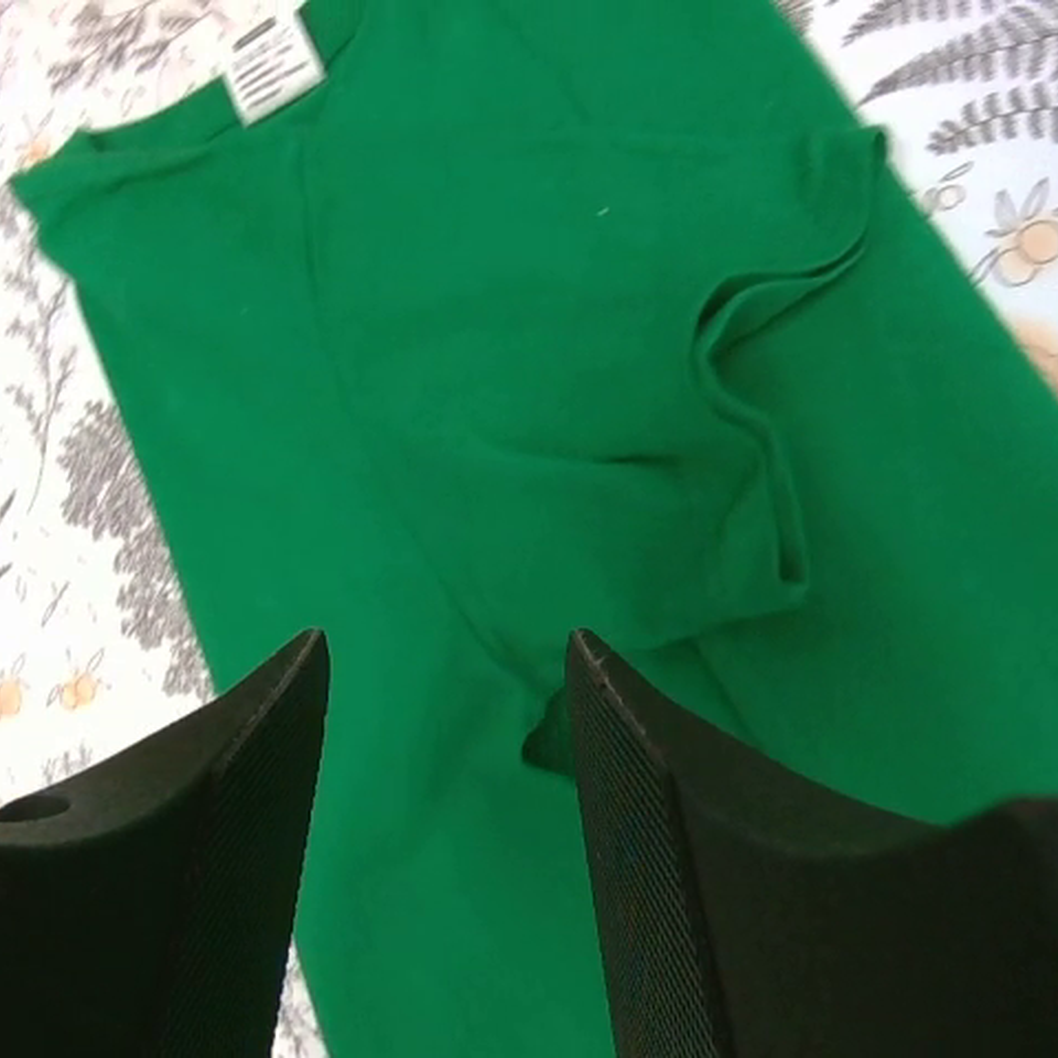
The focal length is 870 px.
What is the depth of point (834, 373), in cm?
22.2
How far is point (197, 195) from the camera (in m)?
0.281
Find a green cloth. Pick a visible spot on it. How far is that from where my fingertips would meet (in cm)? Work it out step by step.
Where the fingertips would meet: pixel (444, 650), depth ≈ 14.9 cm
Green cloth: pixel (563, 325), depth ≈ 24.2 cm
Forward = object depth - fingertip depth = 24.2 - 14.9 = 9.3 cm
Right of the fingertips ≈ 3.2 cm
Down from the fingertips ≈ -7.9 cm
Total distance = √(forward² + right² + down²) = √(9.3² + 3.2² + (-7.9)²) = 12.6 cm
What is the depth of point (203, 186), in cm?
28.1
